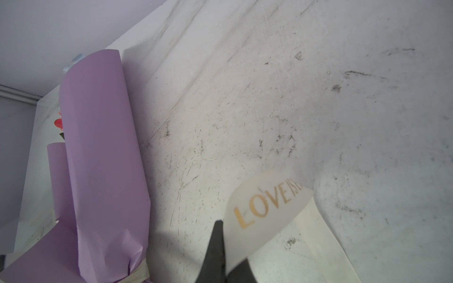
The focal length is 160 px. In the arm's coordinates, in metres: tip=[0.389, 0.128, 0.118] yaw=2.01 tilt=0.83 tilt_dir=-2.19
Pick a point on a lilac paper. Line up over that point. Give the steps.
Lilac paper: at (111, 196)
Going straight down, the gripper lands at: (263, 203)
Gap right in the image ≈ -0.154 m
Gap up in the image ≈ 0.008 m
Image right, in the arm's axes = (cos(yaw), sin(yaw)) = (cos(2.01), sin(2.01)) = (-0.425, 0.905)
Image up, in the arm's axes = (-sin(yaw), cos(yaw)) = (-0.905, -0.425)
Move = gap right · image right + gap up · image up = -0.154 · (-0.425, 0.905) + 0.008 · (-0.905, -0.425) = (0.058, -0.143) m
Goal = tip + move = (0.389, 0.128) + (0.058, -0.143) = (0.447, -0.015) m
Length of the move = √(0.058² + (-0.143)²) = 0.154 m
Lined up before the move (within 0.02 m)? 0.154 ≥ 0.02, so no
